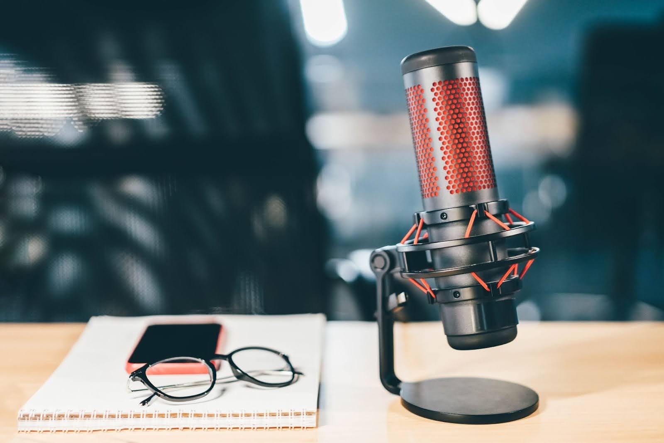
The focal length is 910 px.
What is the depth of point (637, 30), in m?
0.823
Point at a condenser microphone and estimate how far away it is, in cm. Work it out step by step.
Location: (455, 245)
Edges: (444, 48), (465, 420)
Span in the image = √((465 - 444)² + (420 - 48)²) = 373 px
True span ≈ 24.3 cm
Depth = focal length · true span / span in the image = 910 · 24.3 / 373 = 59.3 cm
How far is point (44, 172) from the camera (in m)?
0.850
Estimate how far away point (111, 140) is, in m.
0.841
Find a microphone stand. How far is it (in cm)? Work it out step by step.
Location: (447, 390)
Edges: (420, 213), (467, 422)
Span in the image = √((467 - 420)² + (422 - 213)²) = 214 px
True span ≈ 14.8 cm
Depth = focal length · true span / span in the image = 910 · 14.8 / 214 = 62.9 cm
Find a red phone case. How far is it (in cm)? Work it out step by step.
Location: (178, 366)
Edges: (125, 370), (220, 353)
Span in the image = √((220 - 125)² + (370 - 353)²) = 97 px
True span ≈ 7.1 cm
Depth = focal length · true span / span in the image = 910 · 7.1 / 97 = 66.6 cm
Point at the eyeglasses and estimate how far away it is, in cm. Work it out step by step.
Location: (206, 376)
Edges: (127, 383), (291, 365)
Span in the image = √((291 - 127)² + (383 - 365)²) = 165 px
True span ≈ 12.0 cm
Depth = focal length · true span / span in the image = 910 · 12.0 / 165 = 66.2 cm
